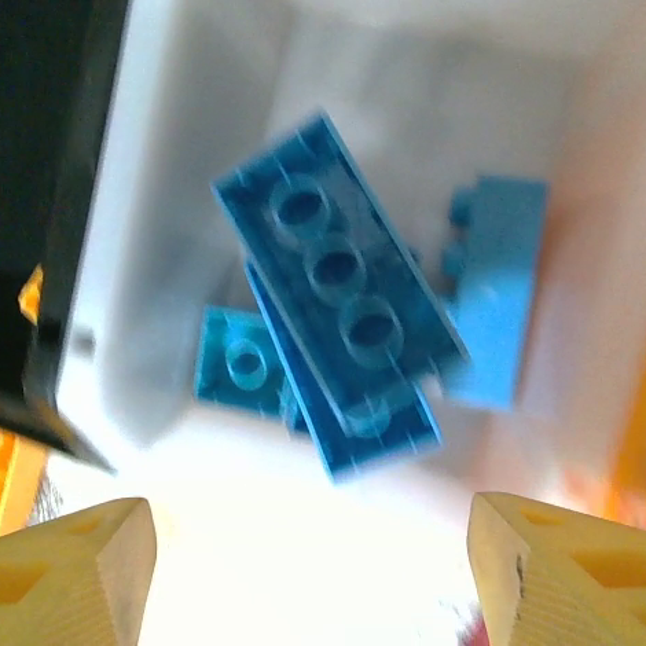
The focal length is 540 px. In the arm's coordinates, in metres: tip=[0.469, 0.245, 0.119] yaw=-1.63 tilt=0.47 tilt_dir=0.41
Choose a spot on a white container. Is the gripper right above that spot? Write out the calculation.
White container: at (205, 70)
Where the gripper would land: (353, 441)
Error right in the picture ~ -0.035 m
Error up in the picture ~ 0.099 m
Picture right, in the arm's axes = (cos(yaw), sin(yaw)) = (cos(-1.63), sin(-1.63)) = (-0.059, -0.998)
Picture up, in the arm's axes = (-sin(yaw), cos(yaw)) = (0.998, -0.059)
Move = error right * picture right + error up * picture up = -0.035 * (-0.059, -0.998) + 0.099 * (0.998, -0.059) = (0.101, 0.029) m
Target = tip + move = (0.469, 0.245) + (0.101, 0.029) = (0.570, 0.274) m
Distance to move = sqrt(0.101**2 + 0.029**2) = 0.105 m
Lined up (within 0.02 m)? 0.105 >= 0.02, so no
